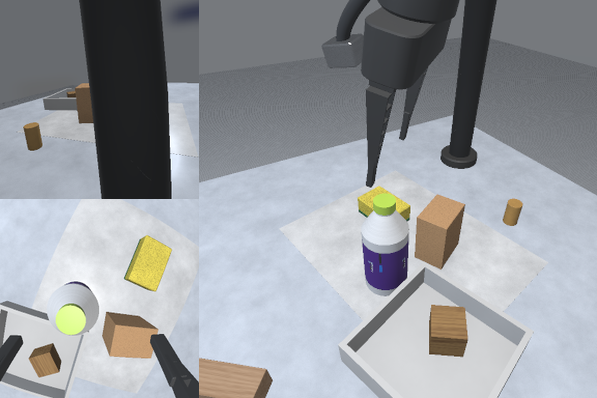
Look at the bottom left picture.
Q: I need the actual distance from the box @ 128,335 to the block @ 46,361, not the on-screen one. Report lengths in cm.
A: 15.7
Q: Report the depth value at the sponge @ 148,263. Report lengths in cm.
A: 29.0
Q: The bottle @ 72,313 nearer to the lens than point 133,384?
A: Yes
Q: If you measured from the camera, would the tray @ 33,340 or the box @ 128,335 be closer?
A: box
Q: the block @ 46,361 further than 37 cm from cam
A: No
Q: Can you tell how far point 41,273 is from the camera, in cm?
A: 30.8
